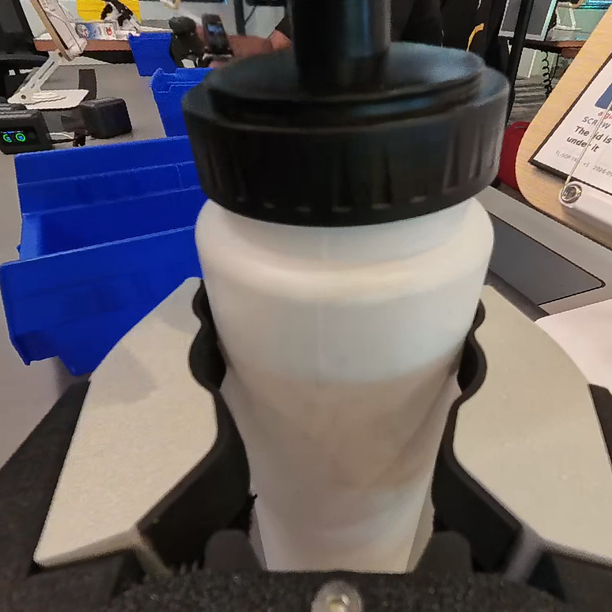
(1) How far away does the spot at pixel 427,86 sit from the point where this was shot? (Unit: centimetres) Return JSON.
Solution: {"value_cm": 6.5}
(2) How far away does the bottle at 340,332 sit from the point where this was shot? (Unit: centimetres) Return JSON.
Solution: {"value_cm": 8.2}
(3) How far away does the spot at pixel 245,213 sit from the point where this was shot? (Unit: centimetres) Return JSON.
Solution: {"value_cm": 7.7}
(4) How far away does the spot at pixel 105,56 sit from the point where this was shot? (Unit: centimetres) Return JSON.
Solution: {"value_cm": 167.8}
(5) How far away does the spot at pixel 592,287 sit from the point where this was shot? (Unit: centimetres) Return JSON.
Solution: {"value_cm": 39.0}
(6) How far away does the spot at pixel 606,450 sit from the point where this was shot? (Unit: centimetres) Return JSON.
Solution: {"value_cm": 6.8}
